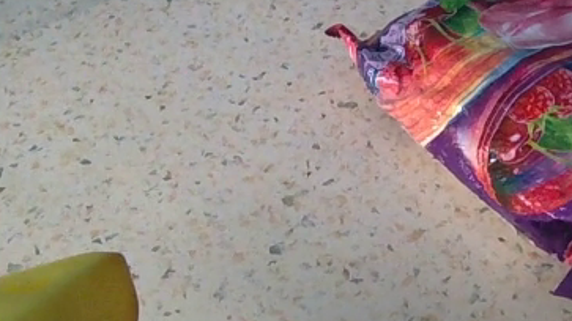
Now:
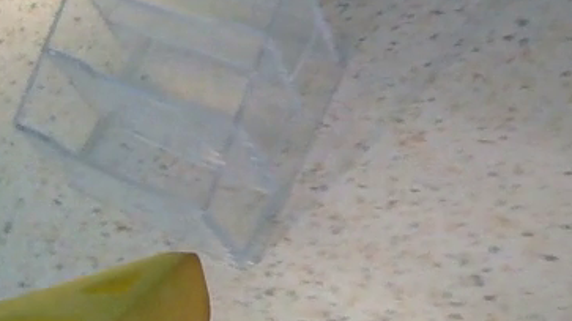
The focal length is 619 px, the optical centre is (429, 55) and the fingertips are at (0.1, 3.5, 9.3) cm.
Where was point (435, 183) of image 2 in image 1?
[16, 89]
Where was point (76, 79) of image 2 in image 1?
out of view
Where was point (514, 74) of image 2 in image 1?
[145, 20]
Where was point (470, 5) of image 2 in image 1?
out of view
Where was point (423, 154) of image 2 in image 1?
[19, 66]
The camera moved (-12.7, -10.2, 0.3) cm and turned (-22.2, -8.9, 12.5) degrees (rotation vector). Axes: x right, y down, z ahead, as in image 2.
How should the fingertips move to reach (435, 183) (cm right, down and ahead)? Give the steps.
In image 1: (16, 89)
Lens distortion: small
Corrected for the turn = (16, 89) rotated by (22.2, 8.9, -12.5) degrees = (124, -73)
Shift in x = 124 - 435 = -311 px
Pixels from centre = 124 - 429 = -305 px
Depth = (focal length * move right - pixels from centre * move ahead) / shift = (619 * (-12.7) - (-305) * 0.3) / (-311) = (-7861.3 - (-91.5)) / (-311) = -7769.8 / (-311) = 25.0 cm
Right of the camera = (x - centre x) * depth / focal length = (435 - 429) * 25.0 / 619 = 0.2 cm
Down from the camera = (y - centre y) * depth / focal length = (183 - 55) * 25.0 / 619 = 5.2 cm
Offset = (right, down, depth) - fingertips = (0.2, 5.2, 25.0) - (0.1, 3.5, 9.3) = (0.1, 1.7, 15.7) cm
If I closed now, would that point be between the fingertips? no
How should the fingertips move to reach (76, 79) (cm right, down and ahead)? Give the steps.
In image 1: out of view, so can't triangulate
Estimated depth ~ 27.2 cm
Right of the camera ~ -15.7 cm
Down from the camera ~ 1.1 cm
Offset = (right, down, depth) - fingertips = (-15.7, 1.1, 27.2) - (0.1, 3.5, 9.3) = (-15.8, -2.4, 17.9) cm
If I closed now, would that point be between the fingertips? no
